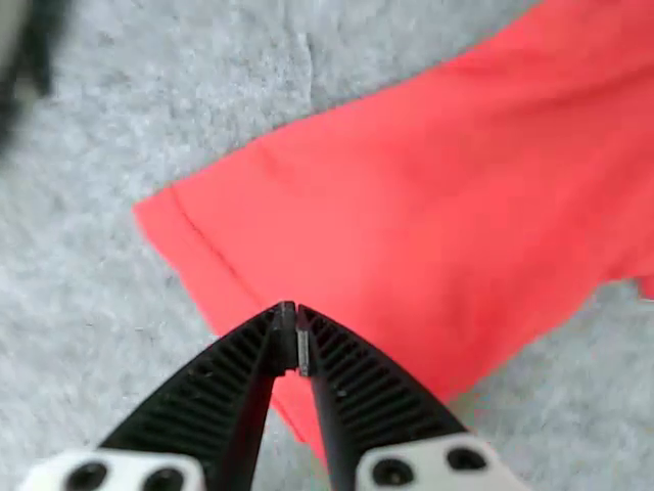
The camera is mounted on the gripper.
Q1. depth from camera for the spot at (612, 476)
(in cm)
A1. 25.3 centimetres.

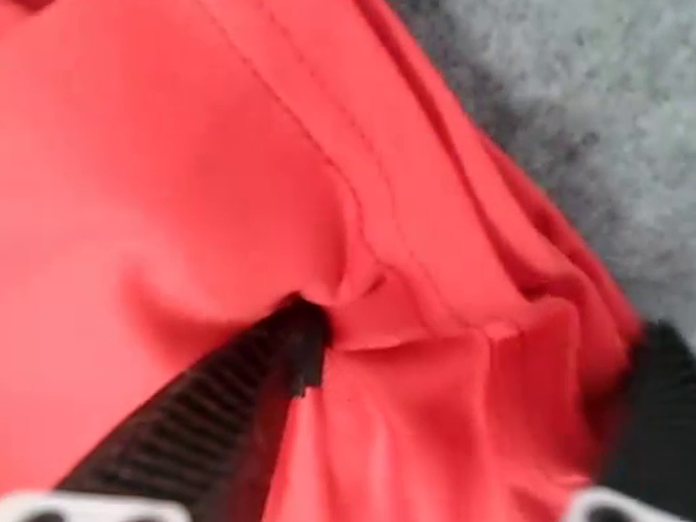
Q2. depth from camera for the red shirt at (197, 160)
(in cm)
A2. 11.0 centimetres.

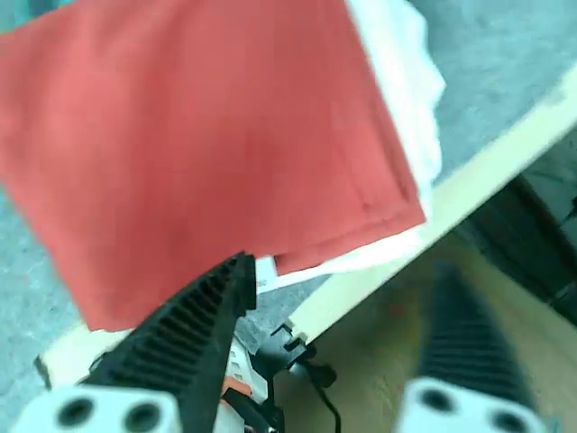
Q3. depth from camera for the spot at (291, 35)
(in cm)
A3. 19.8 centimetres.

